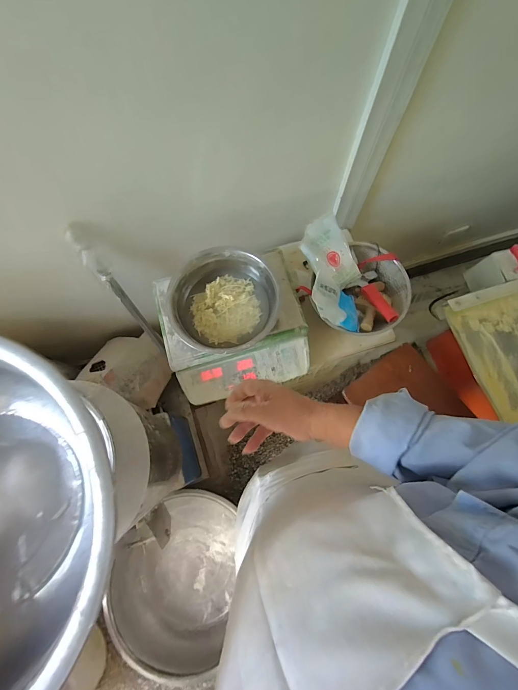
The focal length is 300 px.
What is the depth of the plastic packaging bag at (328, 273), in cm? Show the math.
Opposite edges: (320, 217), (346, 330)
Actual span ≈ 27.9 cm
Span in the image = √((346 - 320)² + (330 - 217)²) = 116 px
Depth = focal length · actual span / span in the image = 300 · 27.9 / 116 = 72.2 cm
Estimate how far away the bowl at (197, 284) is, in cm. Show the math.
Opposite edges: (166, 300), (279, 300)
Actual span ≈ 25.6 cm
Span in the image = 279 - 166 = 113 px
Depth = focal length · actual span / span in the image = 300 · 25.6 / 113 = 68.0 cm
